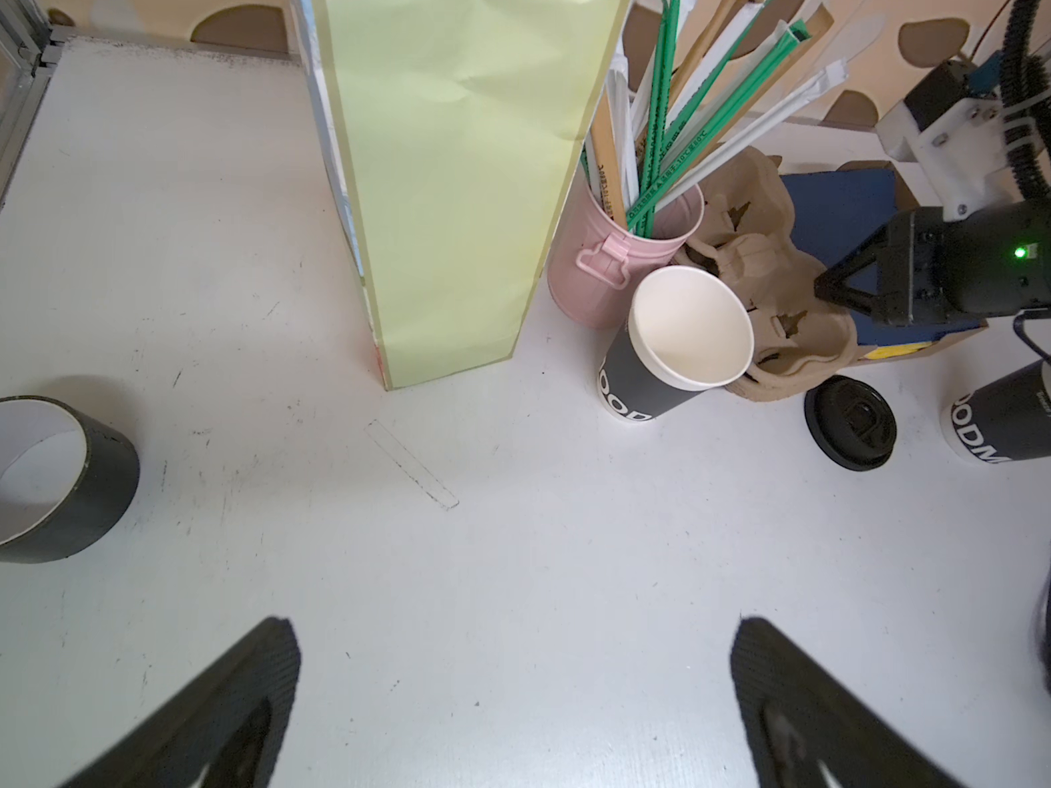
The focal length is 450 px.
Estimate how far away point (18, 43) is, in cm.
43.9
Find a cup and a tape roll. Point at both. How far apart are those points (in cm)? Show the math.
Cup: at (681, 349), depth ≈ 30.0 cm
Tape roll: at (19, 483), depth ≈ 29.0 cm
Offset in the image plane ≈ 44.3 cm
Depth offset = 30.0 - 29.0 = 1.0 cm
Total distance = √(offset in the image plane² + depth offset²) = √(44.3² + 1.0²) = 44.3 cm
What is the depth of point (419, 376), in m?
0.35
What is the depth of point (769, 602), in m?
0.36
